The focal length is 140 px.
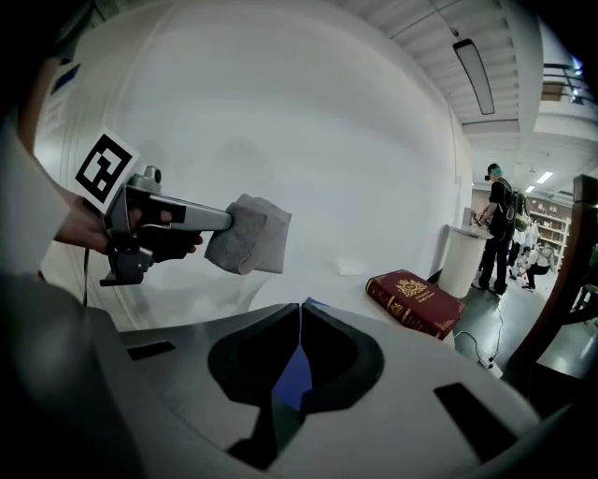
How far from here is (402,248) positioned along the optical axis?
36.61 inches

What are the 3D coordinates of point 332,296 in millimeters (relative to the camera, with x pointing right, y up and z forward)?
(81, -164, 357)

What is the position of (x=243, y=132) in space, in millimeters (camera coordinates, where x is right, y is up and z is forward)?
(-212, 371, 428)

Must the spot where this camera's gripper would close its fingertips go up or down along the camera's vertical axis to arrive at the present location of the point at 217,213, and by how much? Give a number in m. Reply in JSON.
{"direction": "up", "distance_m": 0.079}

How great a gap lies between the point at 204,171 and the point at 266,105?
0.347 meters

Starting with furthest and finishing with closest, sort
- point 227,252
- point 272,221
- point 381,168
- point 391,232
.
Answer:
1. point 391,232
2. point 381,168
3. point 272,221
4. point 227,252

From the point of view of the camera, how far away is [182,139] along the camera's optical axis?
0.354m

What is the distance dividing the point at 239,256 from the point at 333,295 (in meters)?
0.282

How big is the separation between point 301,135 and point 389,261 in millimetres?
936

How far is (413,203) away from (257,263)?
116.0 centimetres

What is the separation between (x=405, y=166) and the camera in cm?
77.2

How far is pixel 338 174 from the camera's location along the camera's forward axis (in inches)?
23.69

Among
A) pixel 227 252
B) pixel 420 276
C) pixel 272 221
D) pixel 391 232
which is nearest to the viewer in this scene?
pixel 227 252

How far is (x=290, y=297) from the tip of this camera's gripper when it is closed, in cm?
26.2

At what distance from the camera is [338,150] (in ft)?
1.888

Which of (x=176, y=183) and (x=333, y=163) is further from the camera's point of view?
(x=333, y=163)

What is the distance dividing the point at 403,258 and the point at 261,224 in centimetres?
116.7

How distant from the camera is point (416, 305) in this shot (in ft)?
0.793

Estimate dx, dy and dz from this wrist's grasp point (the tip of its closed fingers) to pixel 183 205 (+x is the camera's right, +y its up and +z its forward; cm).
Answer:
(-12.3, 8.5, 2.1)

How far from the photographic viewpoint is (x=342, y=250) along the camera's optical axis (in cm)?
70.2

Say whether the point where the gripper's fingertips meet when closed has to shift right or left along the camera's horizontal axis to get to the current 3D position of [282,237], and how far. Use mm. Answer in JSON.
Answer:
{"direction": "left", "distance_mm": 24}

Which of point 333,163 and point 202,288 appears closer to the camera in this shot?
point 202,288

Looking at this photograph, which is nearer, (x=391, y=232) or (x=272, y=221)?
(x=272, y=221)

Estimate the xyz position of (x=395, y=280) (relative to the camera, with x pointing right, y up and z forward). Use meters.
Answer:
(0.263, -0.128, 0.345)

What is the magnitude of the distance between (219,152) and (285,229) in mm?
432

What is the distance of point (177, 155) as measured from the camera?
0.363m

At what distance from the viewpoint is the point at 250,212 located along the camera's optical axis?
0.192 metres
